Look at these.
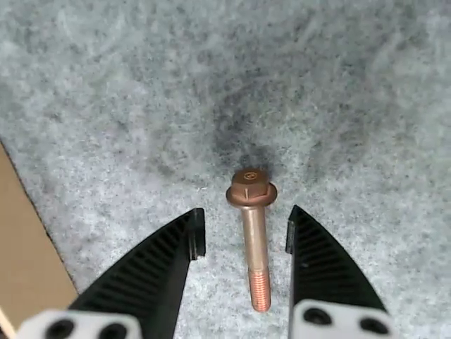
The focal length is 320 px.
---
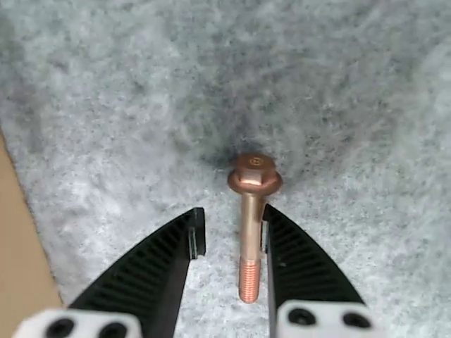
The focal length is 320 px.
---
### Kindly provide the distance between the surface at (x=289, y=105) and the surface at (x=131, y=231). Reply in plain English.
The Euclidean distance from the surface at (x=289, y=105) to the surface at (x=131, y=231) measures 9.0 cm.

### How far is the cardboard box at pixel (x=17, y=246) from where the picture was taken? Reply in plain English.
From the lens, the cardboard box at pixel (x=17, y=246) is about 13.8 cm away.

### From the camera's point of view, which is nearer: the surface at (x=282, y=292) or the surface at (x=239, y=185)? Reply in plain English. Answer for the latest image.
Between the surface at (x=282, y=292) and the surface at (x=239, y=185), the one closer to the camera is the surface at (x=282, y=292).

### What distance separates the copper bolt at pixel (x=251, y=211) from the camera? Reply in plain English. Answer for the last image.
From the lens, the copper bolt at pixel (x=251, y=211) is about 13.1 cm away.

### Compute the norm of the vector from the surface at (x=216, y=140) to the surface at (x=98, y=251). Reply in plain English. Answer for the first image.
Taking depth into account, the surface at (x=216, y=140) and the surface at (x=98, y=251) are 8.8 cm apart.

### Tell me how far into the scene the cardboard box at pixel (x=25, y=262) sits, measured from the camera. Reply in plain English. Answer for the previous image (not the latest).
In camera coordinates, the cardboard box at pixel (x=25, y=262) has a depth of 15.0 cm.

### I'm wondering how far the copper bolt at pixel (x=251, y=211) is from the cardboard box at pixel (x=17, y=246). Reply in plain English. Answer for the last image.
Going straight from the cardboard box at pixel (x=17, y=246) to the copper bolt at pixel (x=251, y=211) covers 10.1 cm.

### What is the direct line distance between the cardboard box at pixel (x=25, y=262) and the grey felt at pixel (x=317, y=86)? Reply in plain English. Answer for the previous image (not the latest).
Straight-line distance, the cardboard box at pixel (x=25, y=262) to the grey felt at pixel (x=317, y=86): 15.0 cm.

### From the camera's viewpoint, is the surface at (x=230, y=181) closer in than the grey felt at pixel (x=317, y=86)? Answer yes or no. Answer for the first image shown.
No.

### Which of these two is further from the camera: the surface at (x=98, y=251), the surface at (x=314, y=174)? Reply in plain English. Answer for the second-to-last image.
Of the pair the surface at (x=98, y=251) and the surface at (x=314, y=174), the one farther out is the surface at (x=98, y=251).

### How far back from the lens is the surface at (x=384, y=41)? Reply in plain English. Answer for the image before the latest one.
The estimated depth of the surface at (x=384, y=41) from the camera is 11.2 cm.

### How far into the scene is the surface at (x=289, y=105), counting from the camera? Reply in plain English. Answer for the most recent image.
The depth of the surface at (x=289, y=105) is 12.2 cm.

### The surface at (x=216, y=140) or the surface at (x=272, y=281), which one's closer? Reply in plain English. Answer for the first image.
For the surface at (x=272, y=281) versus the surface at (x=216, y=140), closer to the camera is the surface at (x=216, y=140).

